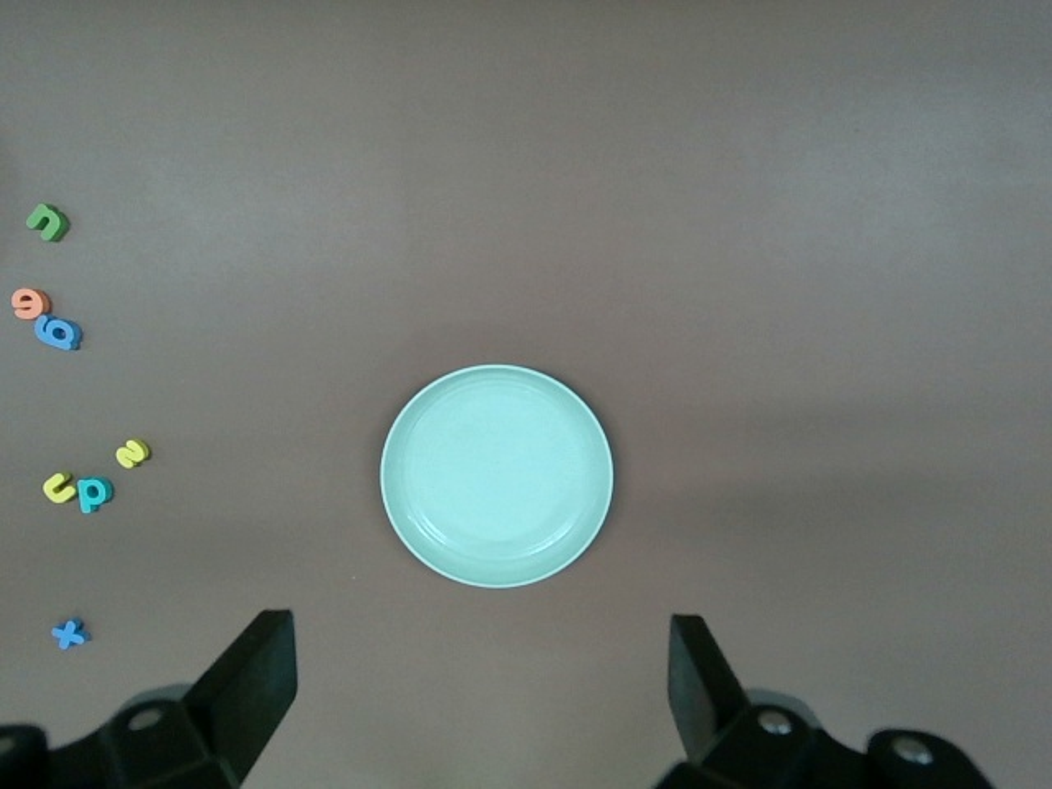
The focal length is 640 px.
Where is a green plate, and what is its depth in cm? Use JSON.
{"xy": [497, 475], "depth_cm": 56.3}
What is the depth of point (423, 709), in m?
0.611
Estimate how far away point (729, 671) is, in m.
0.121
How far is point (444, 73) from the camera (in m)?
0.509
